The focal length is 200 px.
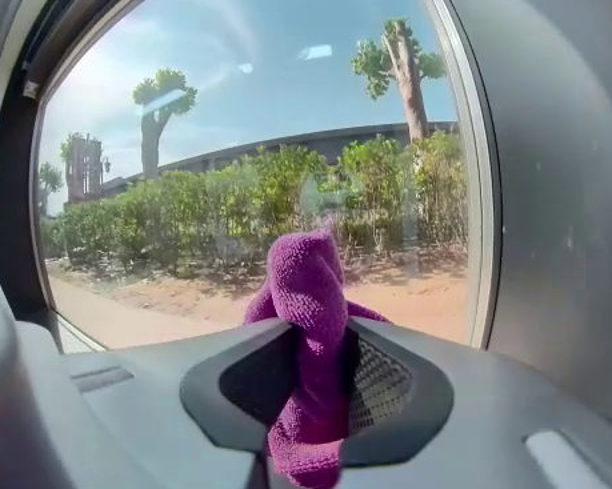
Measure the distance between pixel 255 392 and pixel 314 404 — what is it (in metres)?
0.04

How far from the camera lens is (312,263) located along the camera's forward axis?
0.297ft

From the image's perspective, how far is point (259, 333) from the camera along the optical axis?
84mm

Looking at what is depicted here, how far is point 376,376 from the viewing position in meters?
0.07

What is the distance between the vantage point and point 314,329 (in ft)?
0.29

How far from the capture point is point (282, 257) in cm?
9.5

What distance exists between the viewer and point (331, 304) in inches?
3.54

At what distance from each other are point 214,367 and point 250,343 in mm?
18

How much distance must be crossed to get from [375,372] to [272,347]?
4.4 centimetres

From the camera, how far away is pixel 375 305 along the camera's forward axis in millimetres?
659

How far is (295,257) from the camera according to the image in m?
0.09

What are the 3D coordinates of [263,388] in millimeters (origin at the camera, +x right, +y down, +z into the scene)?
(-19, 61, 77)

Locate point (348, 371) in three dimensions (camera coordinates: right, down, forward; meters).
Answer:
(0.020, 0.065, 0.094)

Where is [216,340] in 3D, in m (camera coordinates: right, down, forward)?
(-0.035, 0.038, 0.074)

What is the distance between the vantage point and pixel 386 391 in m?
0.07

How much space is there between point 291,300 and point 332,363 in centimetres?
3.7
